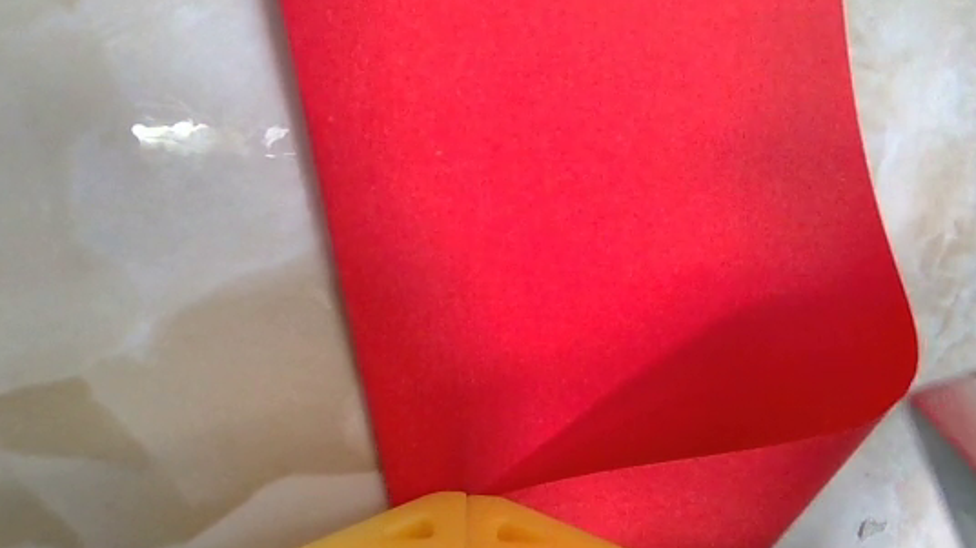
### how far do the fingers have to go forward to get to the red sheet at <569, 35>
2.3cm.

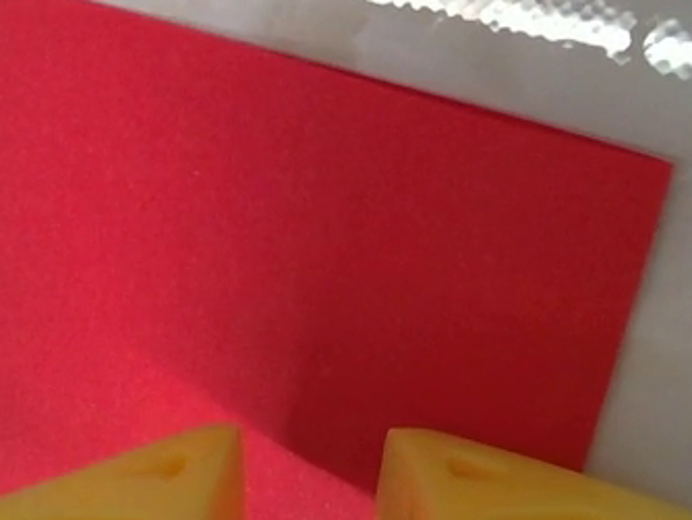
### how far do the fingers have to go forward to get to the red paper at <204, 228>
1.6cm.

